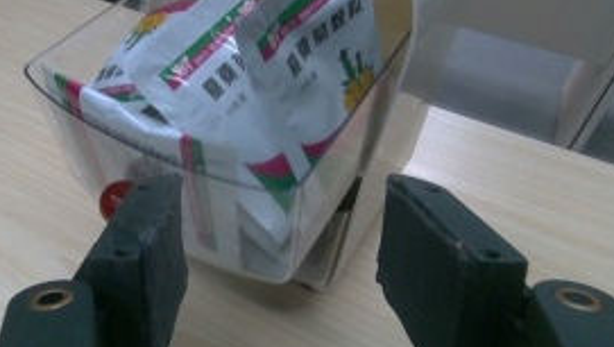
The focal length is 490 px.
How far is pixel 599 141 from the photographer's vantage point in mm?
1746

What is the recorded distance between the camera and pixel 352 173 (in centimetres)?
21.5

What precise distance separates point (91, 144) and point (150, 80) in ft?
0.123

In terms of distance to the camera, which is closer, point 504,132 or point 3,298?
point 3,298

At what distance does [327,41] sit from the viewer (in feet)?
0.569

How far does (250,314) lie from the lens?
0.926 feet

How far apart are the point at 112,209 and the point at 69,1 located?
0.525 meters

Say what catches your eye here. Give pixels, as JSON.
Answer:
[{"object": "clear drawer", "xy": [143, 132]}]

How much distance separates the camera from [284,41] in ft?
0.514

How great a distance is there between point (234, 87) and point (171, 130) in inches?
1.23

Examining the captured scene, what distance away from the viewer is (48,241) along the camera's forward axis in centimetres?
29.5

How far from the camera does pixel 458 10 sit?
289 mm

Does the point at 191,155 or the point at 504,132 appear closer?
the point at 191,155

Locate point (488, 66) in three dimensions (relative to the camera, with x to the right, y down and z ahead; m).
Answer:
(0.713, -0.427, 2.093)

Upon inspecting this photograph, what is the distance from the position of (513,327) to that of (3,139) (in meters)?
0.399

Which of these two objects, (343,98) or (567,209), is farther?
(567,209)

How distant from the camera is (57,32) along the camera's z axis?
1.673 ft

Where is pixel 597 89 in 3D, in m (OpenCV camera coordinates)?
(0.800, -0.234, 1.500)
